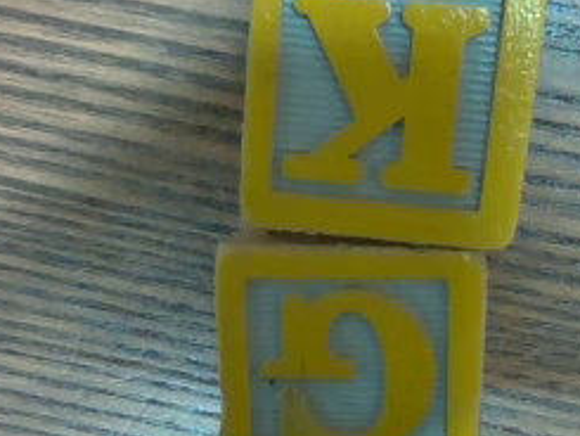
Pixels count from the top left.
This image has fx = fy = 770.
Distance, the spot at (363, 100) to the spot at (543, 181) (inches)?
Roughly 1.6 inches.
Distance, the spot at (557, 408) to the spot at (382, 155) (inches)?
Roughly 2.3 inches.
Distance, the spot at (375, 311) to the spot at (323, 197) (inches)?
Roughly 0.5 inches.
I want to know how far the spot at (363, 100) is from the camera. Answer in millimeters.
Roughly 80 millimeters.
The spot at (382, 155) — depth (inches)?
Roughly 3.2 inches.
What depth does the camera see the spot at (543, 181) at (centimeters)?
Roughly 10.8 centimeters.
